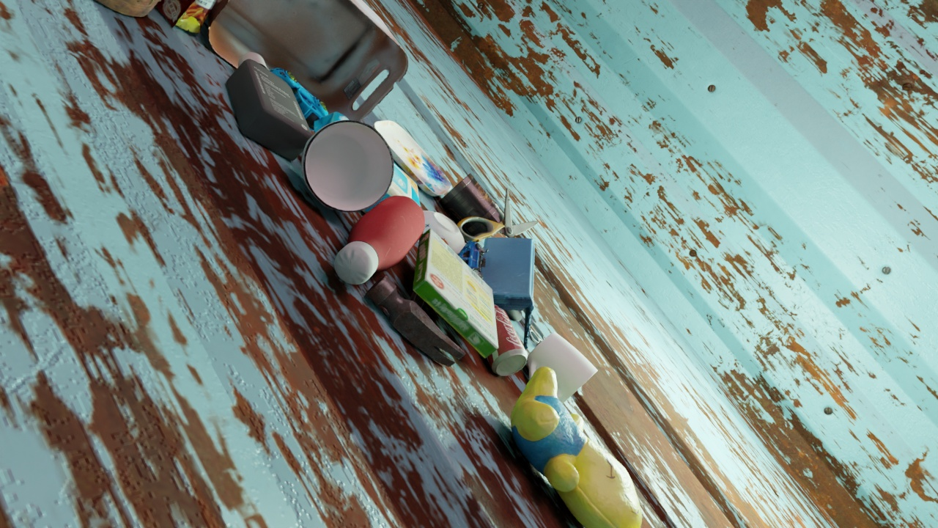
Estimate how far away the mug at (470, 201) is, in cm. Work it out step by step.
Edge pixels: (464, 177), (501, 221)
True span ≈ 11.3 cm
Span in the image = sqrt((501 - 464)^2 + (221 - 177)^2) = 57 px
Focal length ≈ 670 px
Distance = focal length * true span / span in the image = 670 * 11.3 / 57 = 132.8 cm
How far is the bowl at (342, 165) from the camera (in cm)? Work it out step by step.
Edge pixels: (301, 164), (393, 164)
True span ≈ 11.8 cm
Span in the image = 393 - 301 = 92 px
Distance = focal length * true span / span in the image = 670 * 11.8 / 92 = 85.9 cm
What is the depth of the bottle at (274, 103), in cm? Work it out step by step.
Edge pixels: (227, 79), (307, 141)
True span ≈ 13.4 cm
Span in the image = sqrt((307 - 227)^2 + (141 - 79)^2) = 101 px
Distance = focal length * true span / span in the image = 670 * 13.4 / 101 = 88.9 cm
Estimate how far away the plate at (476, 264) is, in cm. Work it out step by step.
Edge pixels: (465, 244), (524, 316)
True span ≈ 16.0 cm
Span in the image = sqrt((524 - 465)^2 + (316 - 244)^2) = 93 px
Distance = focal length * true span / span in the image = 670 * 16.0 / 93 = 115.3 cm
